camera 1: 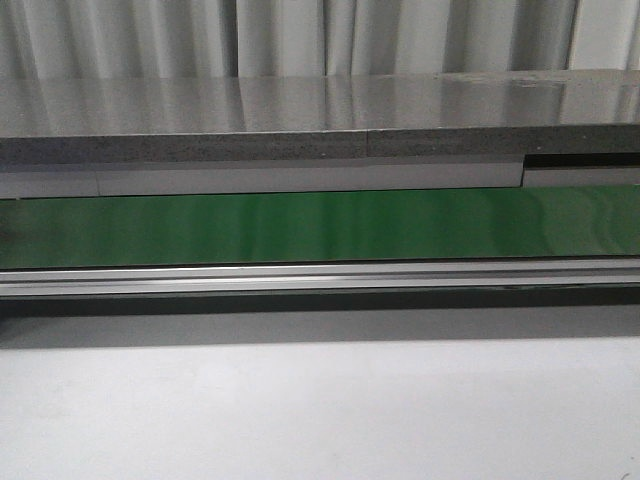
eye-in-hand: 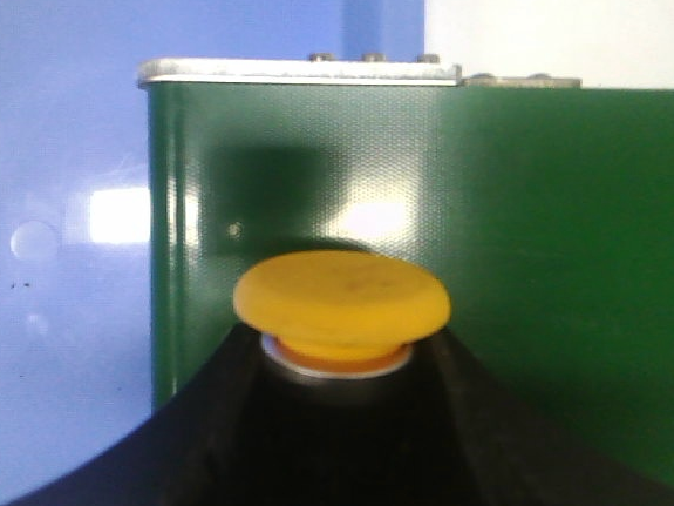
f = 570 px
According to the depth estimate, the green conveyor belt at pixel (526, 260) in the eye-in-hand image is 15.3 cm from the camera.
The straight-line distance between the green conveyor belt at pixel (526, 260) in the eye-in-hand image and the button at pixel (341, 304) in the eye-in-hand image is 6.8 cm.
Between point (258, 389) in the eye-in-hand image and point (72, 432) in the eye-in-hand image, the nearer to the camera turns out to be point (258, 389) in the eye-in-hand image.
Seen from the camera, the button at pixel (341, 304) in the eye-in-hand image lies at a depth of 10.7 cm.
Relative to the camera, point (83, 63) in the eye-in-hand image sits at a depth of 20.4 cm.
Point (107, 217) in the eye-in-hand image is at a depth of 20.8 cm.
